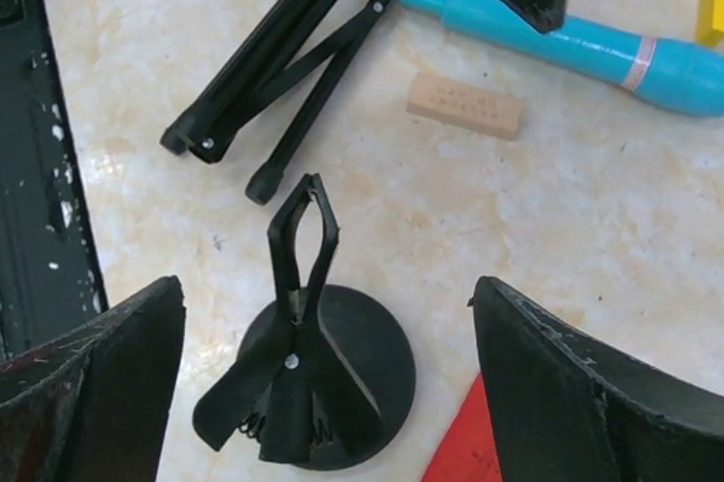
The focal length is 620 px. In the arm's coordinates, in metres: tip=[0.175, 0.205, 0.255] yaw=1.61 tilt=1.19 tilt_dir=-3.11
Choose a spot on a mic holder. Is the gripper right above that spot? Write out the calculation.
Mic holder: pixel (326, 359)
Where the gripper would land: (331, 364)
Error right in the image ≈ -0.001 m
Error up in the image ≈ -0.014 m
Image right, in the arm's axes = (cos(yaw), sin(yaw)) = (cos(1.61), sin(1.61)) = (-0.039, 0.999)
Image up, in the arm's axes = (-sin(yaw), cos(yaw)) = (-0.999, -0.039)
Move = error right · image right + error up · image up = -0.001 · (-0.039, 0.999) + (-0.014) · (-0.999, -0.039) = (0.014, 0.000) m
Target = tip + move = (0.175, 0.205) + (0.014, 0.000) = (0.189, 0.205) m
Length of the move = √(0.014² + 0.000²) = 0.014 m
Lined up (within 0.02 m)? 0.014 < 0.02, so yes
